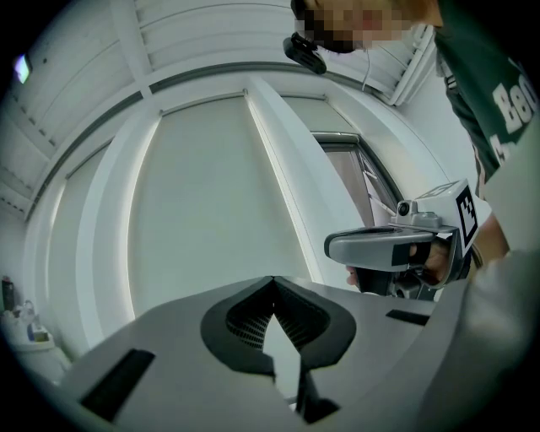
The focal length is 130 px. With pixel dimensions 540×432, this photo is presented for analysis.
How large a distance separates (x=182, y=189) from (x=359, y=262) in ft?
2.10

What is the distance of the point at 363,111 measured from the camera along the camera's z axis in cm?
72.1

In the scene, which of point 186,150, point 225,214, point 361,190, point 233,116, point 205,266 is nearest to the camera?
point 205,266

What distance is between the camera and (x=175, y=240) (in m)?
0.42

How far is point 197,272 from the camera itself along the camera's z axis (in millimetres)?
384

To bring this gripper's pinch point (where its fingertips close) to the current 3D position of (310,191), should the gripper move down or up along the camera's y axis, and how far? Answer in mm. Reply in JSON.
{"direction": "up", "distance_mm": 119}

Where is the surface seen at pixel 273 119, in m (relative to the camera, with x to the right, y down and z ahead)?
(0.014, -0.408, 0.468)

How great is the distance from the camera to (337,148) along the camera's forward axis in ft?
2.83

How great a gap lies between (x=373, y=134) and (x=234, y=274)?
1.27 metres

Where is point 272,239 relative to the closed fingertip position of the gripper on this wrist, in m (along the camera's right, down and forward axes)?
(0.001, 0.032, 0.336)

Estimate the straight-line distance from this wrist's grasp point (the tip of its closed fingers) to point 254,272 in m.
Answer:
0.33

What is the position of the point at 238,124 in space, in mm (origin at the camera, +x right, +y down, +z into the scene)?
(-198, -559, 678)

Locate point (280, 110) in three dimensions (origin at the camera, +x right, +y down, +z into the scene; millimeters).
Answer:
(42, -443, 453)

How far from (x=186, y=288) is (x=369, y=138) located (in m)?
1.44

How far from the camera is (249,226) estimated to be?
45.6 cm

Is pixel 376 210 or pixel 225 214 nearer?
pixel 225 214

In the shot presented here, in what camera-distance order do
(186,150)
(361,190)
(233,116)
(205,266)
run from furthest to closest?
(361,190), (233,116), (186,150), (205,266)

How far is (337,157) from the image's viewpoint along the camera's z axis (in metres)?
0.93

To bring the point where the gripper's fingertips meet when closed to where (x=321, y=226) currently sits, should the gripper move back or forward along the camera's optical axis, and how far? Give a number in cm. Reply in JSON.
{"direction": "forward", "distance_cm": 22.3}

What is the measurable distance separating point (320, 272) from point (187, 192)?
0.60 m

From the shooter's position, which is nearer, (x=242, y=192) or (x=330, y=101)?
(x=242, y=192)

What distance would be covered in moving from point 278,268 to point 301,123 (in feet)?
1.78

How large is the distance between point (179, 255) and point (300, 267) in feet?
1.45

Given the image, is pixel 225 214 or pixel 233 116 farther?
pixel 233 116

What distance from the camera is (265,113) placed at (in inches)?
21.15

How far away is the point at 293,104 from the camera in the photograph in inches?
34.62

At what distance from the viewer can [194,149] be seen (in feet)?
1.93
